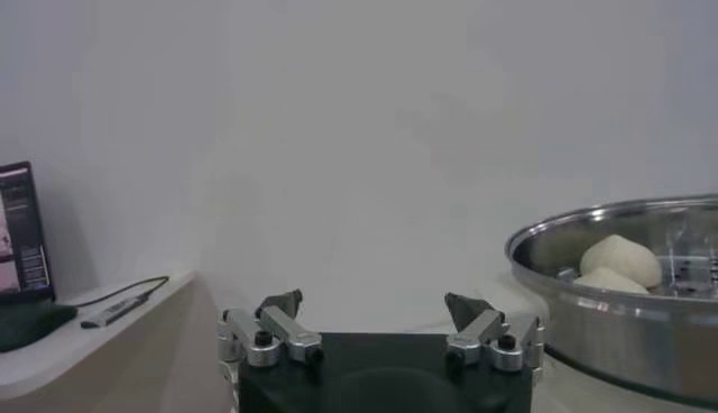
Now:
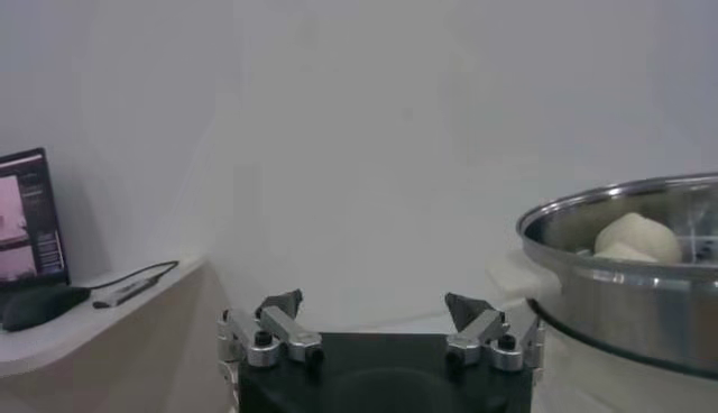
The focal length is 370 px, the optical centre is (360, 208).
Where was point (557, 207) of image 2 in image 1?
[543, 227]
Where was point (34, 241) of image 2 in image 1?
[18, 256]
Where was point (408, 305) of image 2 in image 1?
[399, 319]
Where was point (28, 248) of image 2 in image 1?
[11, 264]
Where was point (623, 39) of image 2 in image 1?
[605, 61]
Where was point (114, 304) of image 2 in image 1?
[103, 324]
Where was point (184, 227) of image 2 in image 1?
[174, 241]
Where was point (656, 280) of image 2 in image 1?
[638, 310]
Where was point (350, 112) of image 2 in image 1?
[341, 129]
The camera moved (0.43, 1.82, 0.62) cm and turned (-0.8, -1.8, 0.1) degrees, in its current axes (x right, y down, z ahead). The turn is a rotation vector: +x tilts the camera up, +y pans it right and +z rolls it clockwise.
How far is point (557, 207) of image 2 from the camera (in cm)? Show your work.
In image 1: (543, 227)
Lens distortion: small
With the camera's turn undone = (543, 227) rotated by (0.8, 1.8, -0.1) degrees = (558, 222)
Disparity in y = 222 - 207 = 15 px
Pixels from centre = 222 - 208 = 14 px
Depth = (focal length × move down - pixels from centre × move ahead) / disparity = (370 × 1.82 - 14 × 0.62) / 15 = (673.4 - 8.68) / 15 = 664.72 / 15 = 44.3 cm
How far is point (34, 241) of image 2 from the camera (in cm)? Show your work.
In image 1: (18, 256)
Lens distortion: small
With the camera's turn undone = (18, 256) rotated by (0.8, 1.8, -0.1) degrees = (40, 250)
Disparity in y = 250 - 241 = 9 px, too small to triangulate
Depth by eye ≈ 67.1 cm
